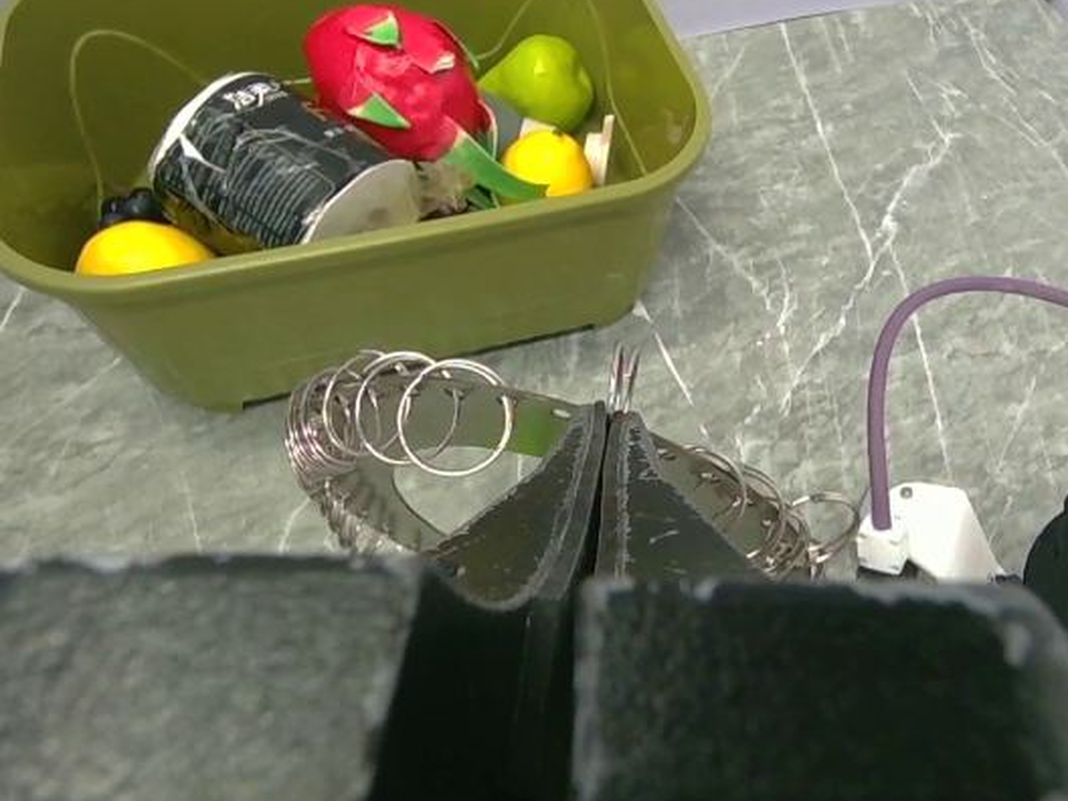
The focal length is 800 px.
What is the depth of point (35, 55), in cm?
46.8
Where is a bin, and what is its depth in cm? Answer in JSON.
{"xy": [118, 33], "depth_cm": 51.6}
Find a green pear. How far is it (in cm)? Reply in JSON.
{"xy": [541, 77], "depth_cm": 59.1}
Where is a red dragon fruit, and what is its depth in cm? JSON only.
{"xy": [389, 67], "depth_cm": 47.3}
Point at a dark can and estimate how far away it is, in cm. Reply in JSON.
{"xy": [253, 168], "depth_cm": 40.8}
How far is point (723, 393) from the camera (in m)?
0.555
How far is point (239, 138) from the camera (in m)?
0.412
